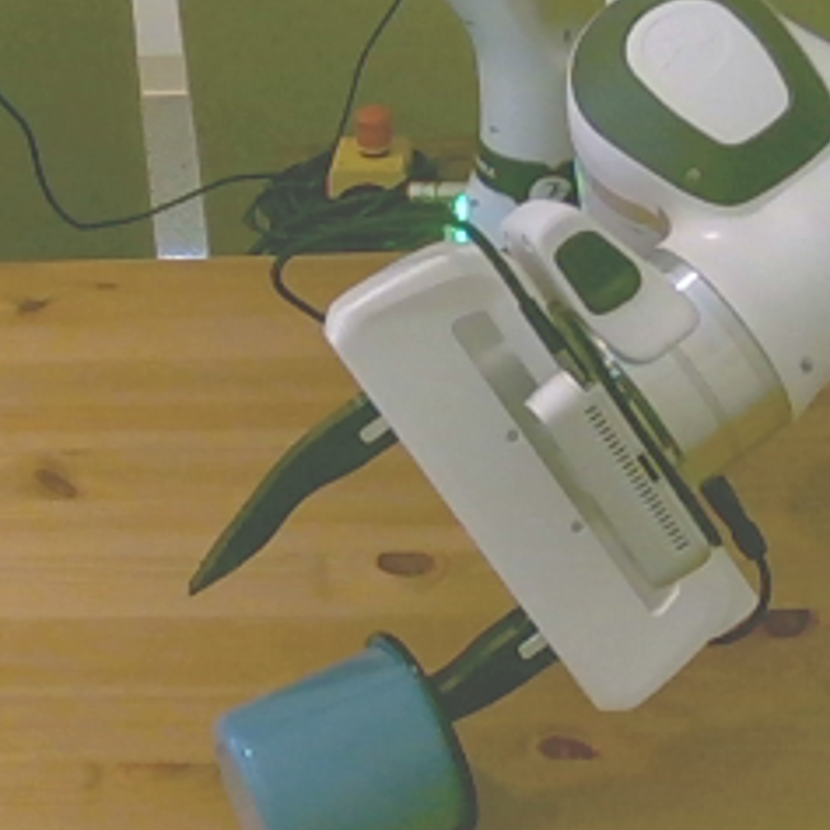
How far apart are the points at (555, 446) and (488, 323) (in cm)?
5.4
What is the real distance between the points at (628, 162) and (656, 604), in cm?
17.2
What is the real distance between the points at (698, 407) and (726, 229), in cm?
7.0
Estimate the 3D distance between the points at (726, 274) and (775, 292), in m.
0.018
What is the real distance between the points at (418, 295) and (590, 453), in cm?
9.2
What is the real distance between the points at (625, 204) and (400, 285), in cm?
11.8
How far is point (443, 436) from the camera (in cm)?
51.7
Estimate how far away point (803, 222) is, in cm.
50.3
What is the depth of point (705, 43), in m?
0.524
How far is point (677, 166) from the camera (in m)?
0.517
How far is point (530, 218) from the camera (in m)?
0.504
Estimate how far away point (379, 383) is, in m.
0.513
